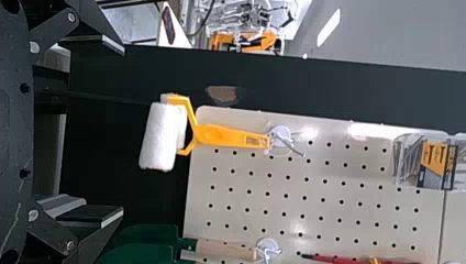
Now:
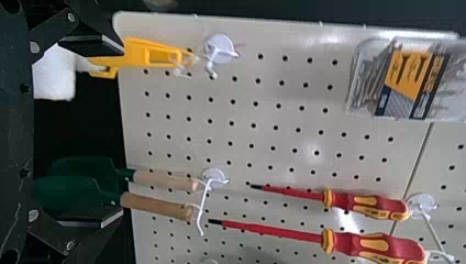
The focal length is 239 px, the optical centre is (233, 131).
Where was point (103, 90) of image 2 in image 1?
hidden
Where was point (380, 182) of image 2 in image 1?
[415, 250]
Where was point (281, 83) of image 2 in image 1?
[327, 162]
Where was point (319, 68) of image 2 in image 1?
[354, 152]
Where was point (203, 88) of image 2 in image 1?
[264, 166]
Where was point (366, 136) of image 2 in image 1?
[397, 208]
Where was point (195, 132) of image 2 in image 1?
[253, 203]
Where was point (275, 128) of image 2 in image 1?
[322, 200]
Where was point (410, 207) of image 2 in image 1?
out of view
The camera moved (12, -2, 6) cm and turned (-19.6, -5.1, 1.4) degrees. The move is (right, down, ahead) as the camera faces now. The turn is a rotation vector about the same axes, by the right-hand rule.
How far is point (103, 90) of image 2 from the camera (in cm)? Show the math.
In image 1: hidden, so can't triangulate
Depth by eye ≈ 34.0 cm
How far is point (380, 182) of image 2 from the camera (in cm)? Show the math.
In image 1: (415, 250)
Lens distortion: small
Without the rotation = (415, 250) rotated by (19.6, 5.1, -1.4) degrees = (432, 160)
Disparity in x = 432 − 380 = 52 px
Pixels from centre = 432 − 233 = 199 px
Depth = (focal length × move right − pixels from centre × move ahead) ÷ disparity = (239 × 12 − 199 × 6) ÷ 52 = (2868 − 1194) ÷ 52 = 1674 ÷ 52 = 32.2 cm
